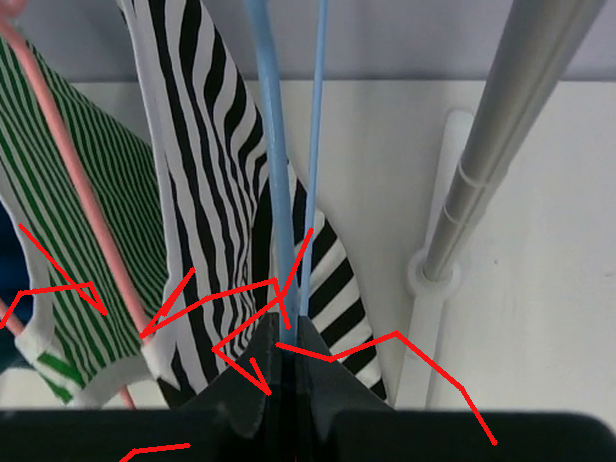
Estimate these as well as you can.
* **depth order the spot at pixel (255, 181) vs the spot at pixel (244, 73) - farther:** The spot at pixel (244, 73).
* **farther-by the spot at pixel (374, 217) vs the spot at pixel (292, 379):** 0.453 m.
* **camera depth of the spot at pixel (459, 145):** 0.531 m.
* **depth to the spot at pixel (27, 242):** 0.219 m.
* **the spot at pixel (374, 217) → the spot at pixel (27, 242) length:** 0.384 m.
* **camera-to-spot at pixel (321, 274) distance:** 0.501 m.
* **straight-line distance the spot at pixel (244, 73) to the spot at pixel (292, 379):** 0.558 m.
